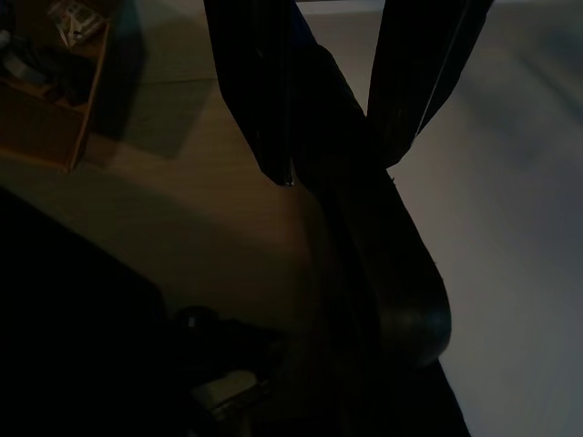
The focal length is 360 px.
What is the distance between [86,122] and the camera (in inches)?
21.76

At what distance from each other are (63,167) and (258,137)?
619mm

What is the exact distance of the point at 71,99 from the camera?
0.621 meters

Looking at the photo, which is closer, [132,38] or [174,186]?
[132,38]

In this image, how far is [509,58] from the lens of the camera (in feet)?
1.509

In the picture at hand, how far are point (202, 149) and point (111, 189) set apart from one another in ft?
0.785

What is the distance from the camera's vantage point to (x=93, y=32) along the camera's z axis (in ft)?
1.890

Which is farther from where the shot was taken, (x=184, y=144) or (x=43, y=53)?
(x=184, y=144)

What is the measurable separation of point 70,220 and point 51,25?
0.455 meters

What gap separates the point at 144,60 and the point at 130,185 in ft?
0.970

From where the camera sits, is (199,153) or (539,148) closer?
(539,148)

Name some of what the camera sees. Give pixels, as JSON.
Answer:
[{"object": "dark handle", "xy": [363, 228]}]

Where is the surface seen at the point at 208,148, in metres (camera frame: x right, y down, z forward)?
(-0.182, -0.163, 0.803)

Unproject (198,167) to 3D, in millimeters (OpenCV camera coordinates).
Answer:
(-210, -127, 828)

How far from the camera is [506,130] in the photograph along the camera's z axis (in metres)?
0.363

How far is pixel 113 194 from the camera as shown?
0.850 metres

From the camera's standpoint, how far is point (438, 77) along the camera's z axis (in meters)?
0.069

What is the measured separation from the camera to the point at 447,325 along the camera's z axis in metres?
0.064
